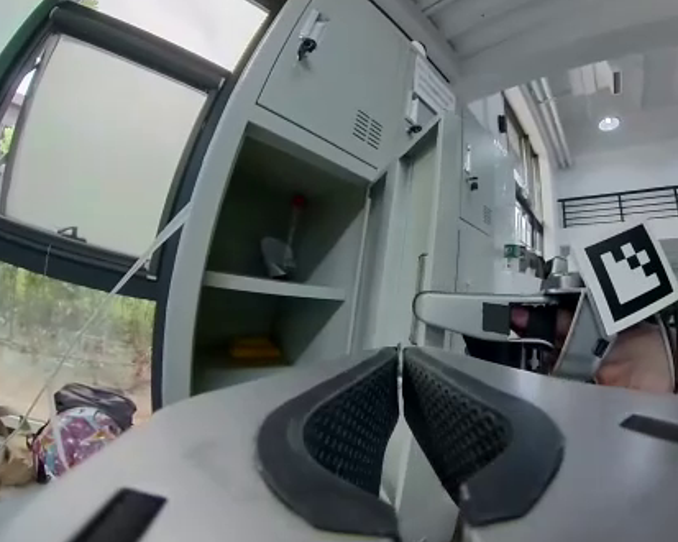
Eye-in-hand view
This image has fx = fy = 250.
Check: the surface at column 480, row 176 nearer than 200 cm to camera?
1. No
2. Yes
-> 2
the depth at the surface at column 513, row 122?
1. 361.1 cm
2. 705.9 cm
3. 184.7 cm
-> 1
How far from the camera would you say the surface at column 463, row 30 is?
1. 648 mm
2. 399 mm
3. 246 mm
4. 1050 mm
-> 4
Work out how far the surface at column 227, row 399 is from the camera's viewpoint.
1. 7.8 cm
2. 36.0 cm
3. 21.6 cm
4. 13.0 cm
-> 1
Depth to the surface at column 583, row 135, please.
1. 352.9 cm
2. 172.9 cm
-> 1
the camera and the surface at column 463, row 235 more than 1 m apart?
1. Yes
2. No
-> 2
